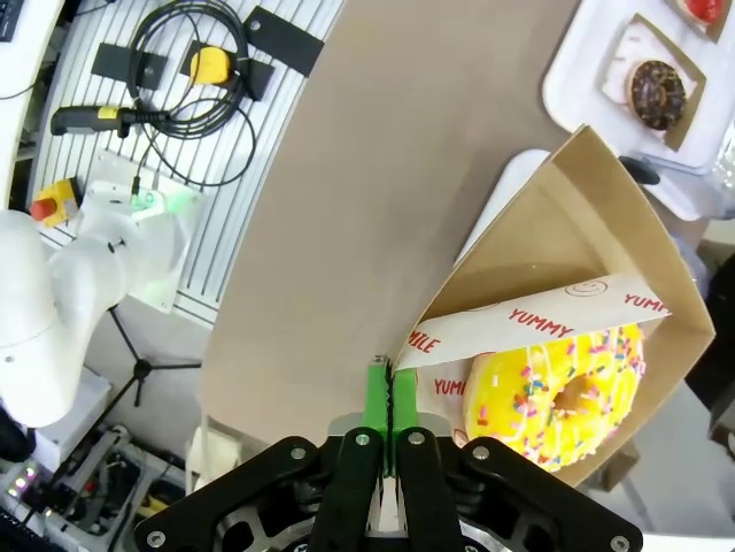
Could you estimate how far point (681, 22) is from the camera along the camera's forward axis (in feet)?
1.211

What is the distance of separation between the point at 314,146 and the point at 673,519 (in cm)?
321.2

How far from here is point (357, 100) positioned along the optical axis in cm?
45.1

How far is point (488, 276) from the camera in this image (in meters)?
0.159

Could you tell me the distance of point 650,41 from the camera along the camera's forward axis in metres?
0.388

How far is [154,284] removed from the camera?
2.231 feet

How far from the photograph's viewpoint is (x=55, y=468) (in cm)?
128.6

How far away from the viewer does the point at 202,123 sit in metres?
0.588

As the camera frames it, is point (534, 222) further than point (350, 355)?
No

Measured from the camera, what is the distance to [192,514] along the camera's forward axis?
7.7 centimetres

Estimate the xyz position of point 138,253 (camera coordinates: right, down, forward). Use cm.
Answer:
(-33.7, -4.5, 54.7)

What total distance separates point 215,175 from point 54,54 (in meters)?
0.442

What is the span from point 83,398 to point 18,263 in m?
1.646

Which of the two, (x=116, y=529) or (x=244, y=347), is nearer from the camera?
(x=244, y=347)

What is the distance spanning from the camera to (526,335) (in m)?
0.133

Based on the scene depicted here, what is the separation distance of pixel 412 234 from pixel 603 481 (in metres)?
1.869

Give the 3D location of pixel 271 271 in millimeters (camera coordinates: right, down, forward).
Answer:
(-125, -16, 527)

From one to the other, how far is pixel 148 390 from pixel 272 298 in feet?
4.915

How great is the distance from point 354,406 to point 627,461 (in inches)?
68.03

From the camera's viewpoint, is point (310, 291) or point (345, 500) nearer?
point (345, 500)

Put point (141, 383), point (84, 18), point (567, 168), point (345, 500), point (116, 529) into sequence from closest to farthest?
1. point (345, 500)
2. point (567, 168)
3. point (84, 18)
4. point (116, 529)
5. point (141, 383)

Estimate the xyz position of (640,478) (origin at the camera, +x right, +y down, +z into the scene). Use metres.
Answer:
(1.514, 1.083, 1.794)

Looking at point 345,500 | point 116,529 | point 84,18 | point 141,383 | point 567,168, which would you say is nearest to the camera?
point 345,500
